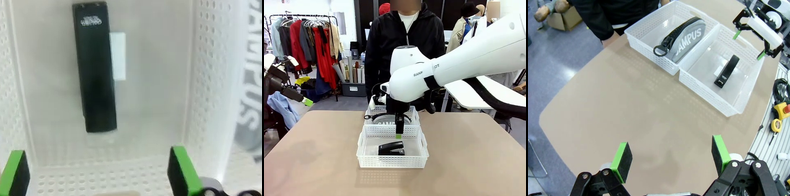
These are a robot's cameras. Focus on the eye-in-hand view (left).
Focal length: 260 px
Is the stapler at <94, 67> nearer than 10cm to the camera or not? Answer in JSON.
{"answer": false}
Is the spot at <151, 68> nearer than 10cm to the camera or not? Answer in JSON.
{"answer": false}
Is the spot at <213, 134> nearer than 10cm to the camera or not? Answer in JSON.
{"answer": false}
Is the spot at <232, 190> nearer than 60cm to the camera or not? Answer in JSON.
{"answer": true}
Is the spot at <190, 91> nearer than 17cm to the camera or not? Answer in JSON.
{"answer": false}
Is the spot at <55, 81> nearer than 40cm to the camera or not? Answer in JSON.
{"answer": true}
Tell me the distance between the camera and the spot at <115, 139>. Measure in cm. Roughly is fine. Answer in JSON.
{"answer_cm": 30}
